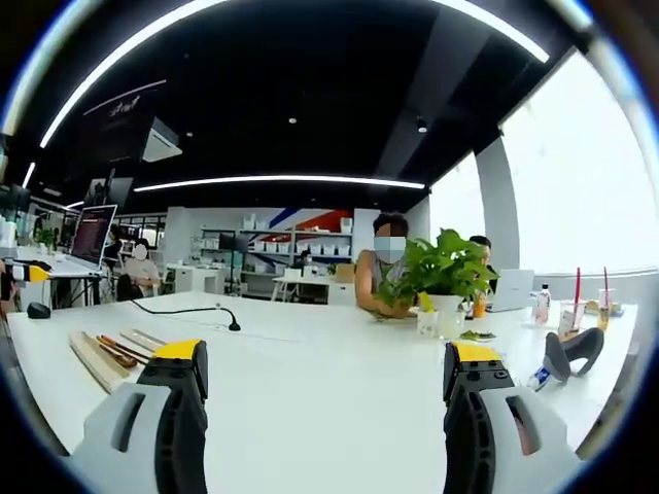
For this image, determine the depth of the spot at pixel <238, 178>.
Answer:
Close to 147.9 inches.
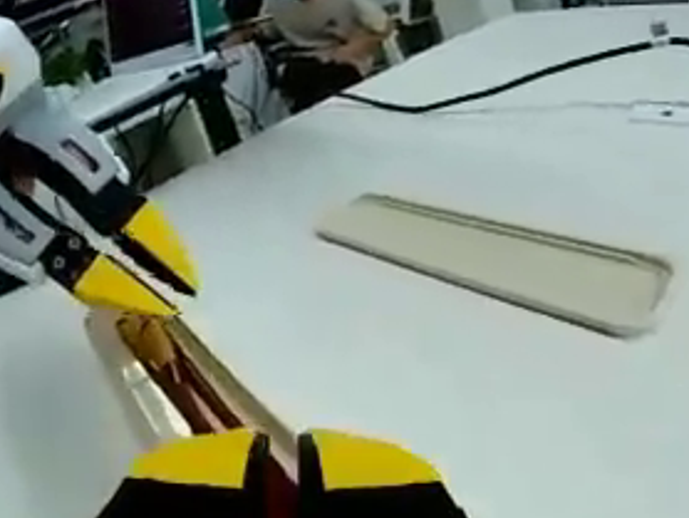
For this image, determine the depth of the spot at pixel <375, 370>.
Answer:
Close to 9.3 inches.
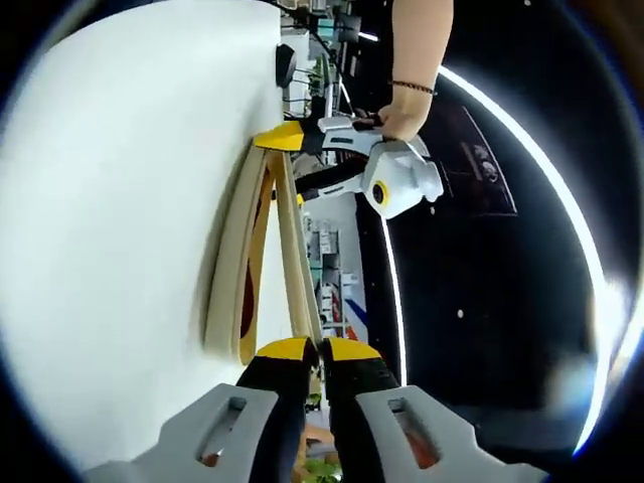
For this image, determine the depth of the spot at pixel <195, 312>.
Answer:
Close to 4.1 inches.
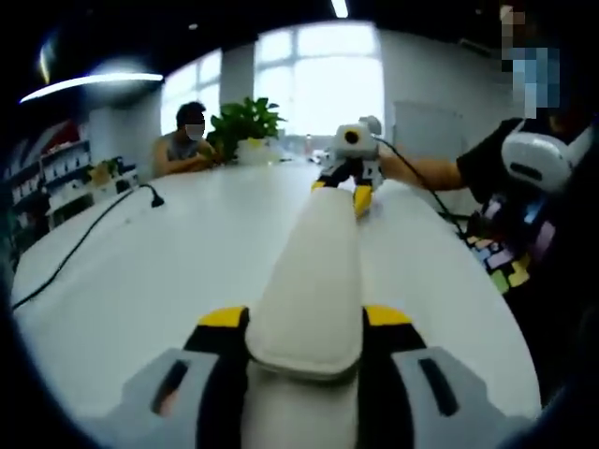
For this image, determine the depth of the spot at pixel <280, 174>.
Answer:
Close to 25.2 inches.
